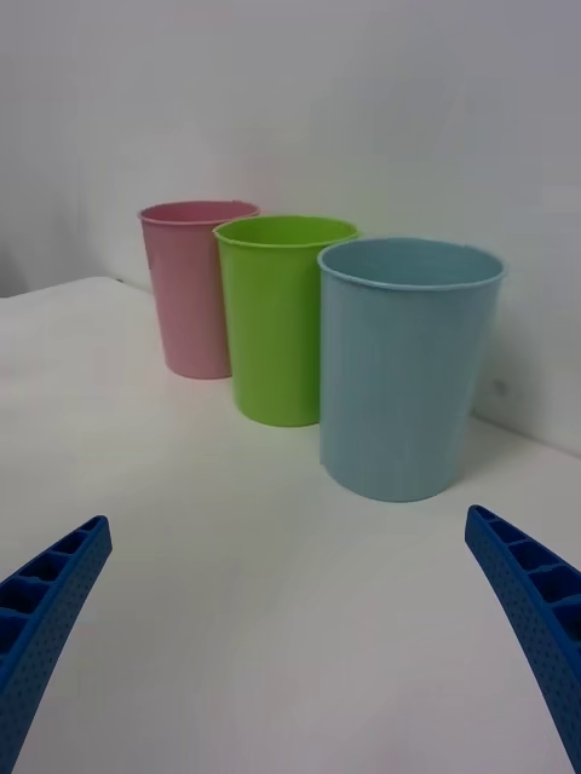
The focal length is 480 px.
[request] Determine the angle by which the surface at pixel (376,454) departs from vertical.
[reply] About 0°
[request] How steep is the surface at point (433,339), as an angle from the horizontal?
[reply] About 86°
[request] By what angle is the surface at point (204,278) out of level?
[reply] About 87°
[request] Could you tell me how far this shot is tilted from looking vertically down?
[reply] About 60°
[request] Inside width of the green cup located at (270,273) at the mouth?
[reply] About 159 mm
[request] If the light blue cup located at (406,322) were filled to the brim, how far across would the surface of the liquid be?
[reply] About 157 mm
